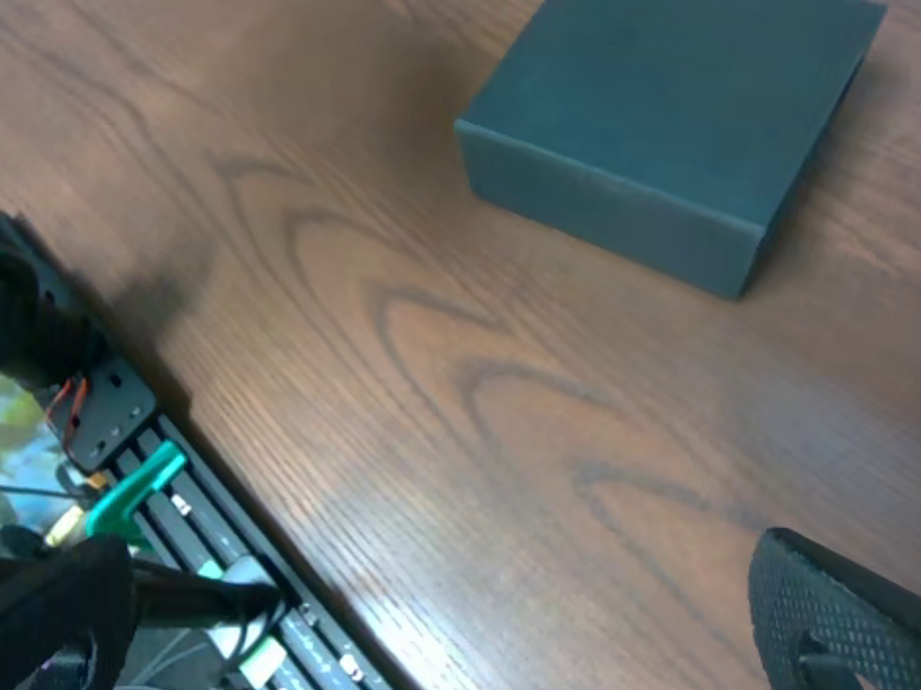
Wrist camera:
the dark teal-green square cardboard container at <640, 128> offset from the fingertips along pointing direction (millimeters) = 324
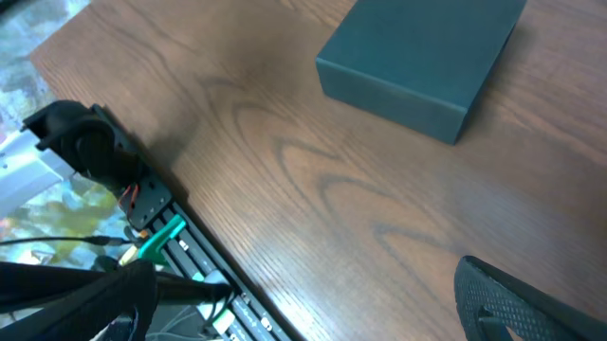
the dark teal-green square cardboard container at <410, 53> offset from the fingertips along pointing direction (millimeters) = 329
